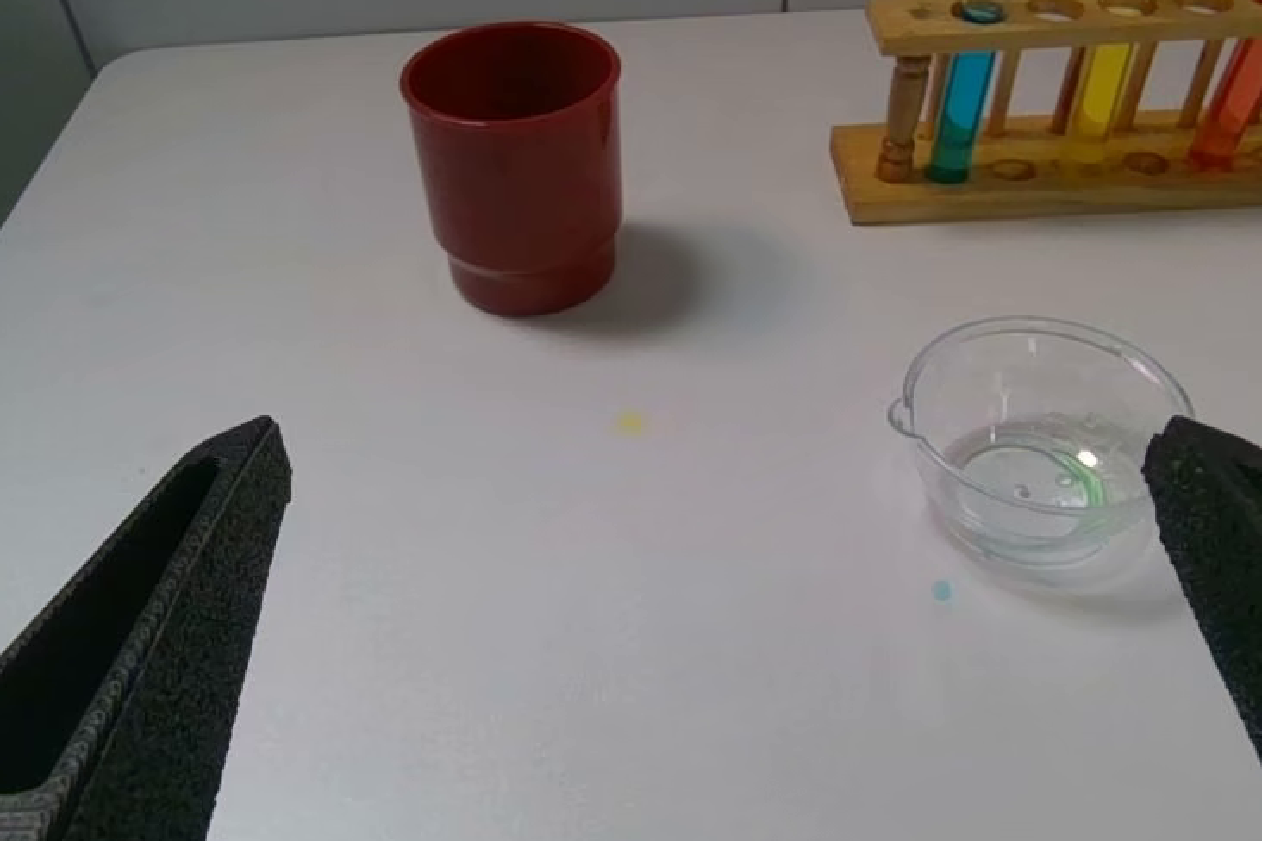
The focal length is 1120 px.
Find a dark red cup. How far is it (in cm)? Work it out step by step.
Location: (507, 83)
Edge pixels: (509, 23), (513, 314)
Size in the image = sqrt((513 - 509)^2 + (314 - 23)^2) = 291 px
Physical size: about 11.5 cm
Depth = focal length * physical size / size in the image = 1120 * 11.5 / 291 = 44.3 cm
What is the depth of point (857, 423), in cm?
39.8
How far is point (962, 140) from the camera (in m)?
0.471
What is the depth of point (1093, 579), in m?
0.348
